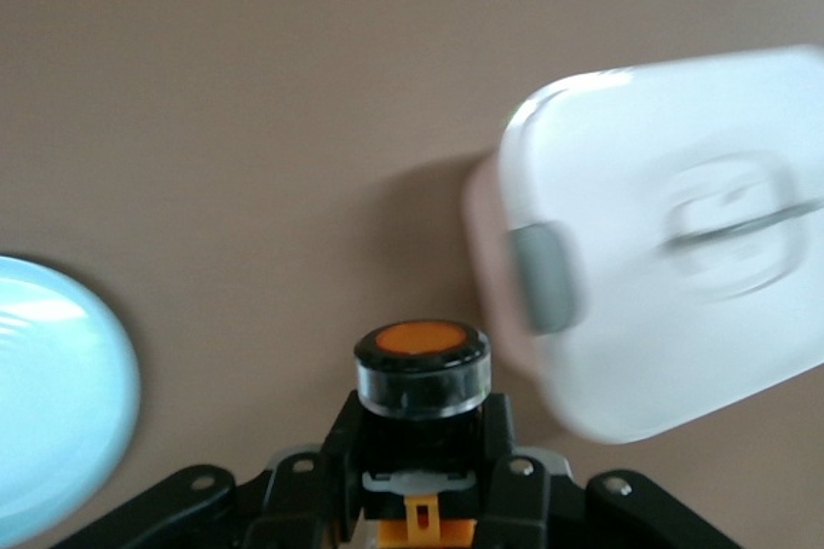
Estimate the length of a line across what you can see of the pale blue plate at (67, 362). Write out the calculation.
Physical size ≈ 15.3 cm
Opposite edges: (69, 278), (69, 514)
Size in pixels = 514 − 278 = 236 px
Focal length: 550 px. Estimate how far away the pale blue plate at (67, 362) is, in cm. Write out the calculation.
Distance = focal length × physical size ÷ size in pixels = 550 × 15.3 ÷ 236 = 35.7 cm
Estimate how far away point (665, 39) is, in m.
0.565
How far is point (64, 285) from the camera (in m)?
0.363
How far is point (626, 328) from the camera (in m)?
0.347
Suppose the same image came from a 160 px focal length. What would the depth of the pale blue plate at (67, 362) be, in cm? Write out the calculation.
Distance = focal length × physical size ÷ size in pixels = 160 × 15.3 ÷ 236 = 10.4 cm
